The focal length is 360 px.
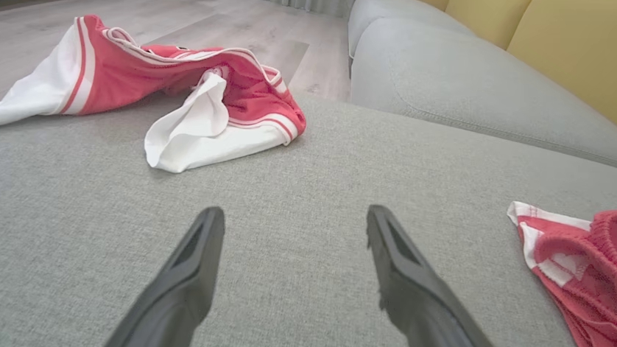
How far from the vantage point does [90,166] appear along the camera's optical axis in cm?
26.0

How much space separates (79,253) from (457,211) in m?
0.27

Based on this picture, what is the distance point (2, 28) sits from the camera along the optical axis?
59.90 inches

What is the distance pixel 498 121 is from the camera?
26.15 inches

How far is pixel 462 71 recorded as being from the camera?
0.84 metres

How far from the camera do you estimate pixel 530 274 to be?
250 mm

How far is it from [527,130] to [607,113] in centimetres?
44.0

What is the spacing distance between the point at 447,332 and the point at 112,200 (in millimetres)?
230

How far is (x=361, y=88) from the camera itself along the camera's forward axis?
1.05 metres

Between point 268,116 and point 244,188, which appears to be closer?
point 244,188

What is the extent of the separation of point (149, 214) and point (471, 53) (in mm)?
1084

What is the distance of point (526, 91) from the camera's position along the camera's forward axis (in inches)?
31.37

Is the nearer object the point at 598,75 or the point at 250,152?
the point at 250,152

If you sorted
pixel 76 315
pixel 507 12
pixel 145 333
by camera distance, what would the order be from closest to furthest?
pixel 145 333, pixel 76 315, pixel 507 12

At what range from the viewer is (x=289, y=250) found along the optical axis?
8.96 inches

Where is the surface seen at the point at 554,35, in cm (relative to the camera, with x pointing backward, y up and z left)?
(-125.2, 47.1, -83.8)

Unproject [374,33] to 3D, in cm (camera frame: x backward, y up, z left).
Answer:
(-135.0, 51.5, -24.1)

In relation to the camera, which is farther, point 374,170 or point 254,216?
point 374,170

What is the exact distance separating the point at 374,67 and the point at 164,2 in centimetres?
224.7

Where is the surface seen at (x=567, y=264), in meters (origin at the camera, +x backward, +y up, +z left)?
(-0.236, -0.060, -0.170)

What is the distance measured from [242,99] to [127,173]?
0.13 meters

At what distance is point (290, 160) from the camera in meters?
0.31

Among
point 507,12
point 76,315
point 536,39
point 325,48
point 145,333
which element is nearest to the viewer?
point 145,333
